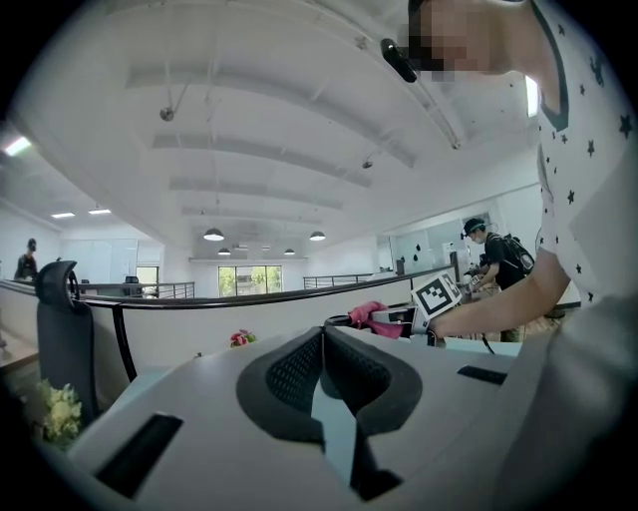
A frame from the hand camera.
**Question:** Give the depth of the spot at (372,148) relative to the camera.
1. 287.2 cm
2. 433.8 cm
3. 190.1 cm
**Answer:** 1

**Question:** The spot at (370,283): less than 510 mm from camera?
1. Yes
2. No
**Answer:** 2

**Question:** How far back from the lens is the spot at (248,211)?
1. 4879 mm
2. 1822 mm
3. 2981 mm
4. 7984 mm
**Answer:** 1

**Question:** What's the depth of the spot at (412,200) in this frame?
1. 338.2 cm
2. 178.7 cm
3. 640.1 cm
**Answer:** 1

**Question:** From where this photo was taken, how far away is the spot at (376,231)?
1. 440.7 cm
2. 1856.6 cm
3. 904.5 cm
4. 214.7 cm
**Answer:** 1

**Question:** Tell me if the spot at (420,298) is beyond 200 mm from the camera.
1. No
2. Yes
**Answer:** 2

